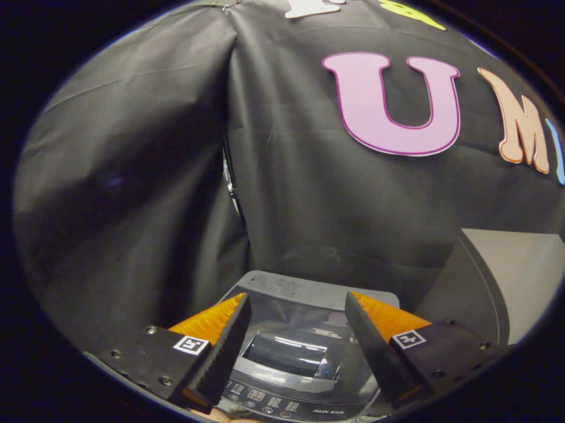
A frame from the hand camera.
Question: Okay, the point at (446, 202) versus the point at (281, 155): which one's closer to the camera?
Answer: point at (446, 202)

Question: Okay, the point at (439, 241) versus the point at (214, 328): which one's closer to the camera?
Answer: point at (214, 328)

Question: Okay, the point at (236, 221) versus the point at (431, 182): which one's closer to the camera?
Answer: point at (431, 182)

